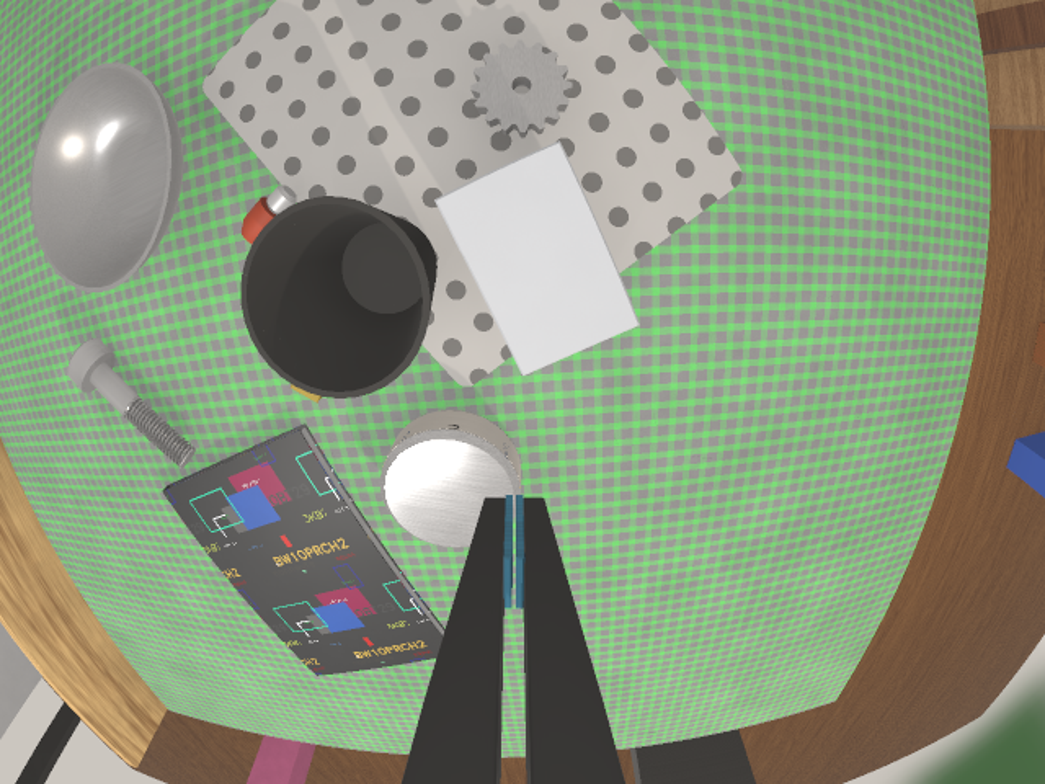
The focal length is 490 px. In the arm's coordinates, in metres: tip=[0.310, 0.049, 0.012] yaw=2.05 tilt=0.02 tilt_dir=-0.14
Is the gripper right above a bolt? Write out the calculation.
Bolt: pixel (98, 373)
Going straight down, the gripper lands at: (517, 362)
Error right in the picture: about -0.301 m
Error up in the picture: about -0.030 m
Picture right, in the arm's axes = (cos(yaw), sin(yaw)) = (cos(2.05), sin(2.05)) = (-0.461, 0.887)
Picture up, in the arm's axes = (-sin(yaw), cos(yaw)) = (-0.887, -0.461)
Move = error right * picture right + error up * picture up = -0.301 * (-0.461, 0.887) + (-0.030) * (-0.887, -0.461) = (0.165, -0.253) m
Goal = tip + move = (0.310, 0.049) + (0.165, -0.253) = (0.475, -0.204) m
Length of the move = sqrt(0.165^2 + (-0.253)^2) = 0.302 m
Lined up (within 0.02 m)? 0.302 >= 0.02, so no
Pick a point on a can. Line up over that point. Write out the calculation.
Can: pixel (448, 476)
Going straight down, the gripper lands at: (517, 362)
Error right in the picture: about -0.039 m
Error up in the picture: about -0.088 m
Picture right, in the arm's axes = (cos(yaw), sin(yaw)) = (cos(2.05), sin(2.05)) = (-0.461, 0.887)
Picture up, in the arm's axes = (-sin(yaw), cos(yaw)) = (-0.887, -0.461)
Move = error right * picture right + error up * picture up = -0.039 * (-0.461, 0.887) + (-0.088) * (-0.887, -0.461) = (0.096, 0.006) m
Goal = tip + move = (0.310, 0.049) + (0.096, 0.006) = (0.406, 0.055) m
Length of the move = sqrt(0.096^2 + 0.006^2) = 0.096 m
Lined up before moving (within 0.02 m)? 0.096 >= 0.02, so no
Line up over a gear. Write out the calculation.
Gear: pixel (521, 72)
Going straight down, the gripper lands at: (517, 362)
Error right in the picture: about 0.000 m
Error up in the picture: about 0.127 m
Picture right, in the arm's axes = (cos(yaw), sin(yaw)) = (cos(2.05), sin(2.05)) = (-0.461, 0.887)
Picture up, in the arm's axes = (-sin(yaw), cos(yaw)) = (-0.887, -0.461)
Move = error right * picture right + error up * picture up = 0.000 * (-0.461, 0.887) + 0.127 * (-0.887, -0.461) = (-0.113, -0.059) m
Goal = tip + move = (0.310, 0.049) + (-0.113, -0.059) = (0.197, -0.010) m
Length of the move = sqrt((-0.113)^2 + (-0.059)^2) = 0.127 m
Lined up before moving (within 0.02 m)? 0.127 >= 0.02, so no
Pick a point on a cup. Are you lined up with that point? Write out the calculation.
Cup: pixel (338, 296)
Going straight down, the gripper lands at: (517, 362)
Error right in the picture: about -0.098 m
Error up in the picture: about 0.013 m
Picture right, in the arm's axes = (cos(yaw), sin(yaw)) = (cos(2.05), sin(2.05)) = (-0.461, 0.887)
Picture up, in the arm's axes = (-sin(yaw), cos(yaw)) = (-0.887, -0.461)
Move = error right * picture right + error up * picture up = -0.098 * (-0.461, 0.887) + 0.013 * (-0.887, -0.461) = (0.034, -0.093) m
Goal = tip + move = (0.310, 0.049) + (0.034, -0.093) = (0.344, -0.044) m
Length of the move = sqrt(0.034^2 + (-0.093)^2) = 0.099 m
Lined up (within 0.02 m)? 0.099 >= 0.02, so no
